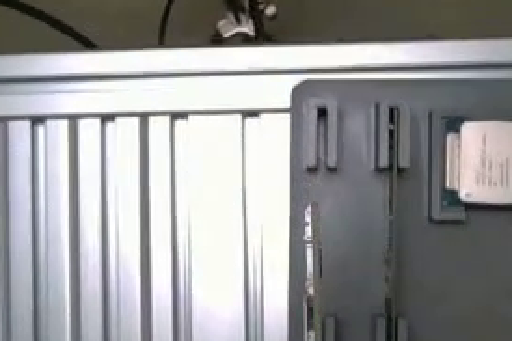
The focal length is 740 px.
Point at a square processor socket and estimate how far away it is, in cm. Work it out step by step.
Pixel: (496, 159)
Opposite edges: (494, 206), (496, 122)
Span in pixels = √((496 − 494)² + (206 − 122)²) = 84 px
Real span ≈ 4.3 cm
Distance = focal length × real span ÷ span in pixels = 740 × 4.3 ÷ 84 = 37.9 cm
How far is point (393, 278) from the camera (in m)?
0.39
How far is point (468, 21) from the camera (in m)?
1.23
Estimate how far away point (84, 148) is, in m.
0.41
